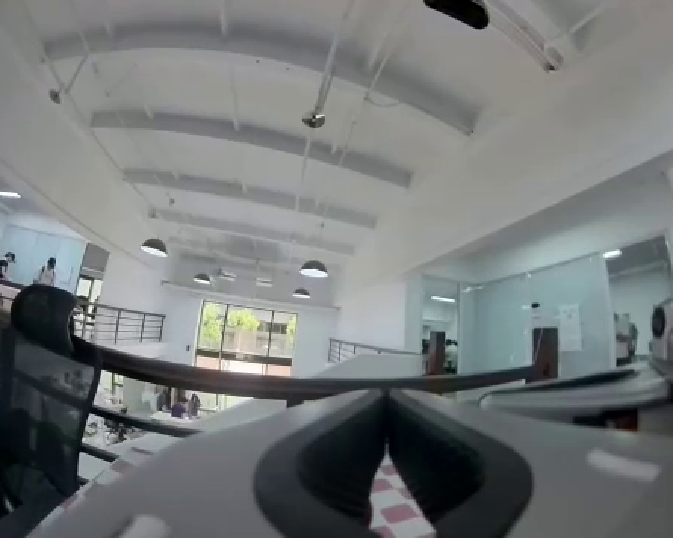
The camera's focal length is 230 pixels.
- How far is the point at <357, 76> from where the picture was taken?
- 1854 millimetres
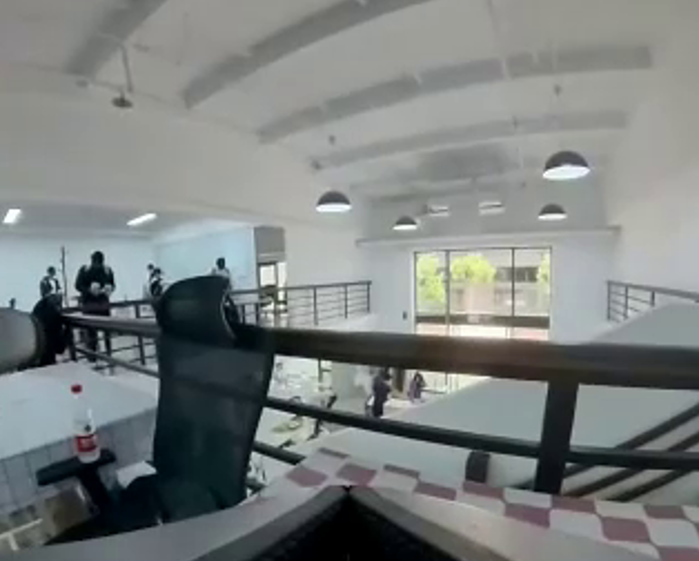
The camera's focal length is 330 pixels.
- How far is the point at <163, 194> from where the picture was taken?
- 4067 millimetres
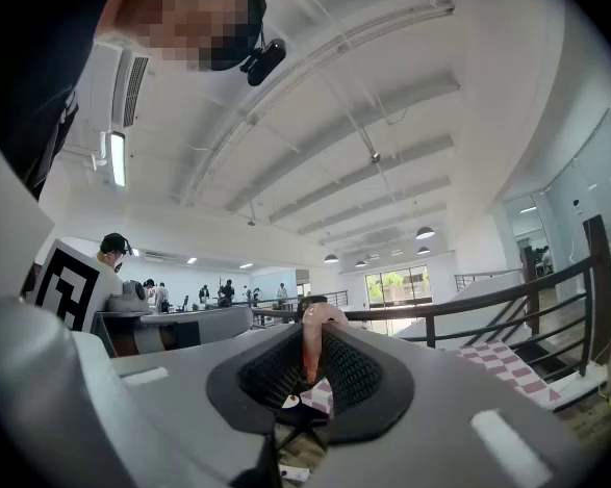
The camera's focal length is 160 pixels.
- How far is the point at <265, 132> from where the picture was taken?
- 2191 millimetres
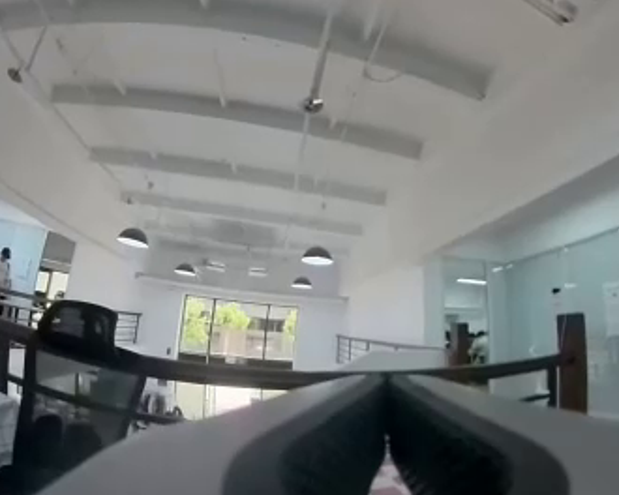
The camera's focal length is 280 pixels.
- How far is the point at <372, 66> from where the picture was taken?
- 2301 millimetres
